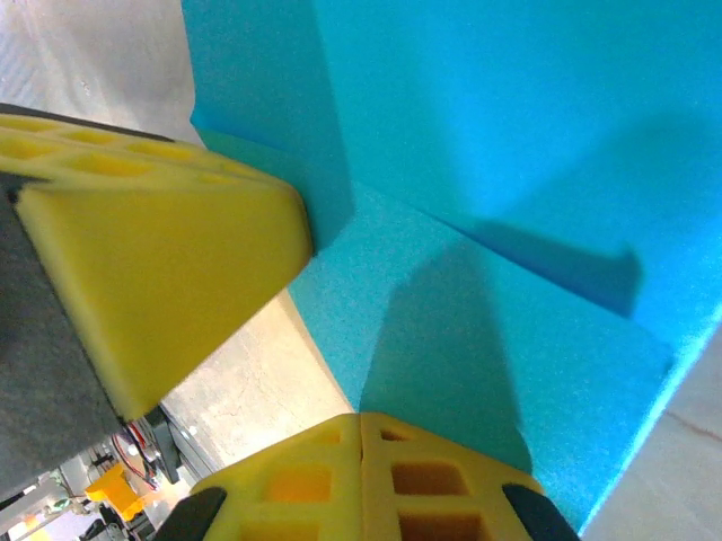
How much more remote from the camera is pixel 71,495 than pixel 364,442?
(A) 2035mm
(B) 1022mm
B
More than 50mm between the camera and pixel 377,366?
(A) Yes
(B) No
A
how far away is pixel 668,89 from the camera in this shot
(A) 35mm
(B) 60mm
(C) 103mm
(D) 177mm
A
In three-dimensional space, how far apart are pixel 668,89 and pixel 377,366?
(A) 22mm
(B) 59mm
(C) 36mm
B
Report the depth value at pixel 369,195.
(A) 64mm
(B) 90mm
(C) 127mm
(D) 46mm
A
